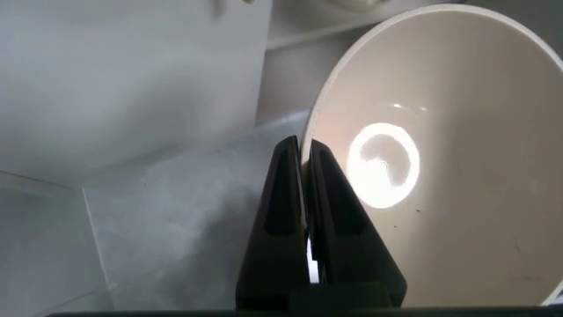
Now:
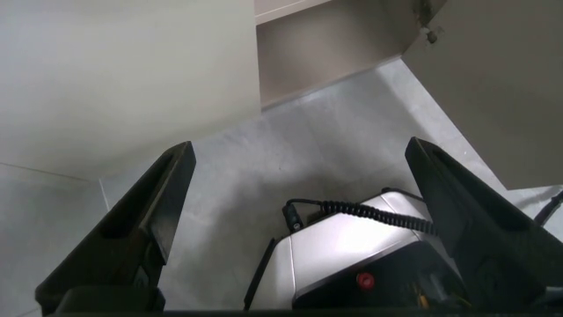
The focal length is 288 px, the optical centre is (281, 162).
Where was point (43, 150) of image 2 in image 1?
[38, 157]
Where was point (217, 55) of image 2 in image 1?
[225, 76]
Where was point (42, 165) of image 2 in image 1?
[33, 172]
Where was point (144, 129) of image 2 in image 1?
[141, 140]
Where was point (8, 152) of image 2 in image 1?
[2, 159]
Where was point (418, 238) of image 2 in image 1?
hidden
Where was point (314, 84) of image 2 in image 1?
[304, 103]
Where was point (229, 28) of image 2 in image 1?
[240, 53]
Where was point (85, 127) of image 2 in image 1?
[86, 136]
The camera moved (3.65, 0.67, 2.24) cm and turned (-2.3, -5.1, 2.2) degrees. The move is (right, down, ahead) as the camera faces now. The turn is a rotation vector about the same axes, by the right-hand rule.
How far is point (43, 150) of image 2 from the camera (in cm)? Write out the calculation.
Match in image 1: (38, 157)
Lens distortion: small
With the camera's turn undone = (38, 157) rotated by (2.3, 5.1, -2.2) degrees = (79, 154)
Shift in x = 79 − 43 = 36 px
Pixels from centre = 79 − 281 = -202 px
Depth = (focal length × move right − pixels from centre × move ahead) ÷ shift = (288 × 3.65 − (-202) × 2.24) ÷ 36 = (1051.2 − (-452.48)) ÷ 36 = 1503.68 ÷ 36 = 41.8 cm
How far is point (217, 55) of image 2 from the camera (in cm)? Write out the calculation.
Match in image 1: (225, 76)
Lens distortion: small
With the camera's turn undone = (225, 76) rotated by (2.3, 5.1, -2.2) degrees = (247, 66)
Shift in x = 247 − 217 = 30 px
Pixels from centre = 247 − 281 = -34 px
Depth = (focal length × move right − pixels from centre × move ahead) ÷ shift = (288 × 3.65 − (-34) × 2.24) ÷ 30 = (1051.2 − (-76.16)) ÷ 30 = 1127.36 ÷ 30 = 37.6 cm
